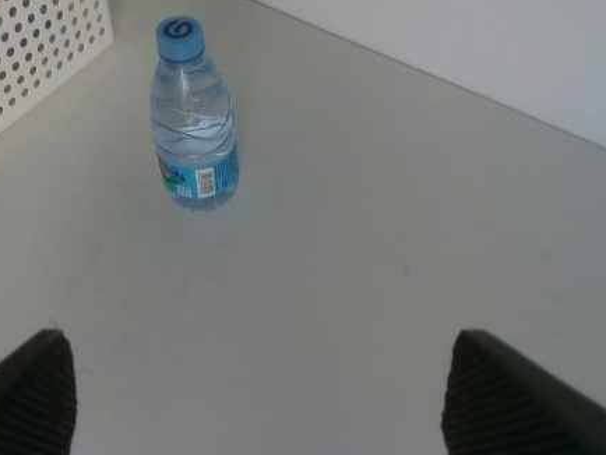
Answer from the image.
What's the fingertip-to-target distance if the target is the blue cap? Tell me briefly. Looks like 333 mm.
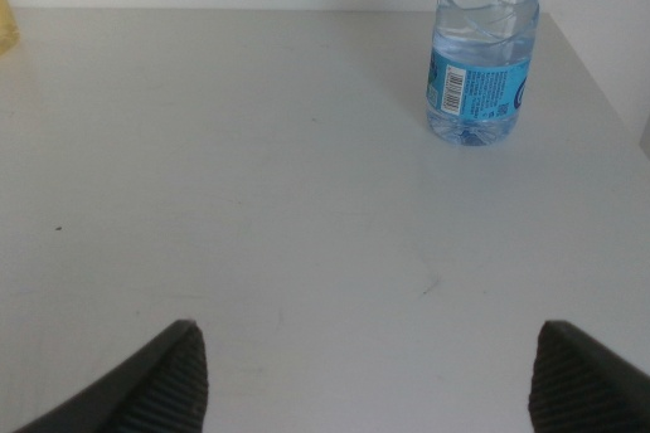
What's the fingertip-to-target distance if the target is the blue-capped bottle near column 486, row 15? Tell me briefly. Looks like 278 mm.
